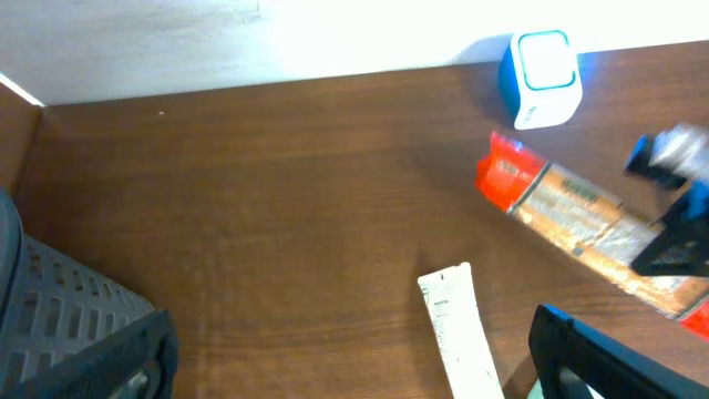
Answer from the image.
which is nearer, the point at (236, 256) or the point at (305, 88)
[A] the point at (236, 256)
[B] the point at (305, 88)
A
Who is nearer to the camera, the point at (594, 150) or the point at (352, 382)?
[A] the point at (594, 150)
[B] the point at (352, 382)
B
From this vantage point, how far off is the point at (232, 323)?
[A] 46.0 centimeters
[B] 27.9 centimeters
A
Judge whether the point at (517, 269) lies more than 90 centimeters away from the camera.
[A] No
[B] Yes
A
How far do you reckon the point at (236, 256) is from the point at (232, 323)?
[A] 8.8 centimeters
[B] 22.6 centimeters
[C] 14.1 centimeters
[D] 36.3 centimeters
A
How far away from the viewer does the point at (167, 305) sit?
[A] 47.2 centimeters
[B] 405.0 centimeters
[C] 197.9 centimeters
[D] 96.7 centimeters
A
